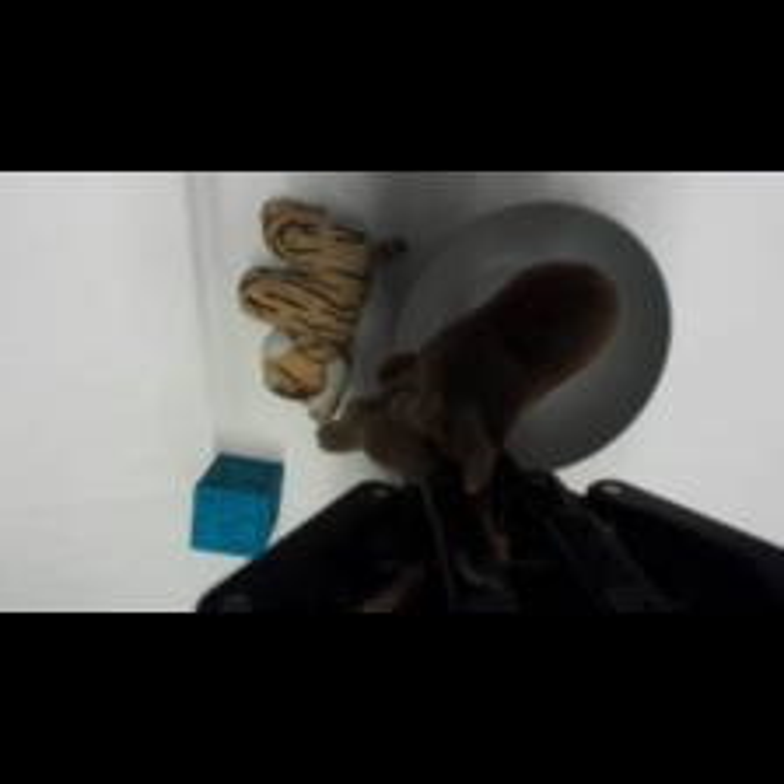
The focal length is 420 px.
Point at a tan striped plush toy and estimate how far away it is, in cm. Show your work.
Position in the image: (313, 306)
Edges: (268, 384), (337, 220)
Apparent size = sqrt((337 - 268)^2 + (384 - 220)^2) = 178 px
Actual size: about 12.0 cm
Distance from the camera = focal length * actual size / apparent size = 420 * 12.0 / 178 = 28.3 cm
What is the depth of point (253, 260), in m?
0.308
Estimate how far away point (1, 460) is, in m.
0.348
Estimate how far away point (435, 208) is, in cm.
30.2
